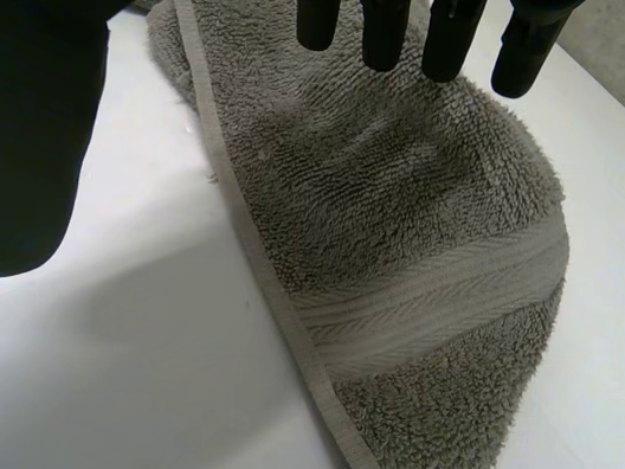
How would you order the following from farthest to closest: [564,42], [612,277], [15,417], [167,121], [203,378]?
1. [564,42]
2. [612,277]
3. [167,121]
4. [203,378]
5. [15,417]

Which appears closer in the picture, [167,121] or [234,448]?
[234,448]

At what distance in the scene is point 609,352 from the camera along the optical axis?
268 millimetres

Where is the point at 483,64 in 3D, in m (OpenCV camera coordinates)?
(0.162, -0.161, 0.446)

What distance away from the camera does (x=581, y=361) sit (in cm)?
25.2

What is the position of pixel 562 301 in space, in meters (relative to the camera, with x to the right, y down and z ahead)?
(0.146, 0.039, 0.276)

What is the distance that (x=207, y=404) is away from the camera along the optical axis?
0.489ft

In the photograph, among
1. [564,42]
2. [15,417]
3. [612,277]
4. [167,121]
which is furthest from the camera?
[564,42]

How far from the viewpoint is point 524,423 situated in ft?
0.68

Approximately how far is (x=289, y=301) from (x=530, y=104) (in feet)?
1.22

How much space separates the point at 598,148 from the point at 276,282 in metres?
0.42

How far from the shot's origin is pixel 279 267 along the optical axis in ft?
0.60

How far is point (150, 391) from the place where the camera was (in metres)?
0.14

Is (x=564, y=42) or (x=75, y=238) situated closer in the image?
(x=75, y=238)

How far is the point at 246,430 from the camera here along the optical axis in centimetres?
15.1

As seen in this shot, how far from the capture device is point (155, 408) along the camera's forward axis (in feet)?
0.46

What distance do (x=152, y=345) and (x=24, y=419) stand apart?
0.04 metres

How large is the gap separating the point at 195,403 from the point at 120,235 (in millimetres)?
66

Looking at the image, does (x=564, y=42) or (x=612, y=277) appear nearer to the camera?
(x=612, y=277)

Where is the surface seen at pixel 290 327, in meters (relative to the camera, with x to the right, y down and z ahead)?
(-0.008, 0.034, 0.173)

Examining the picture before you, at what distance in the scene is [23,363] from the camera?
13.2cm

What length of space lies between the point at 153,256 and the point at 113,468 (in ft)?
0.23

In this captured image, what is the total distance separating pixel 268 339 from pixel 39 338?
0.248 ft
